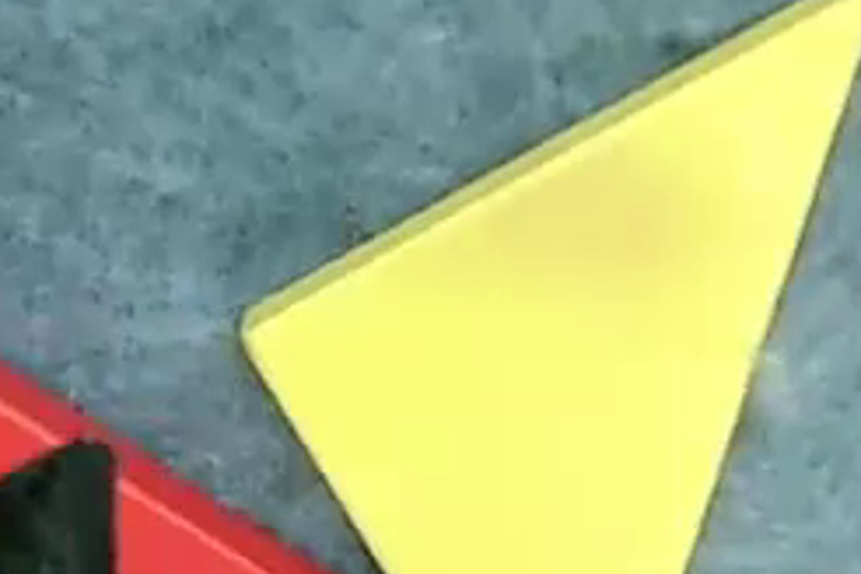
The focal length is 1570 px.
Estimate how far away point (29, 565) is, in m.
0.108
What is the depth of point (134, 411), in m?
0.167
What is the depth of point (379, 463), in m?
0.158
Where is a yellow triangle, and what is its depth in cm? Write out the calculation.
Pixel: (509, 383)
Endpoints: (307, 279), (731, 423)
Size in pixels = sqrt((731 - 307)^2 + (423 - 279)^2) = 448 px
True size ≈ 4.4 cm
Depth = focal length * true size / size in pixels = 1570 * 4.4 / 448 = 15.4 cm
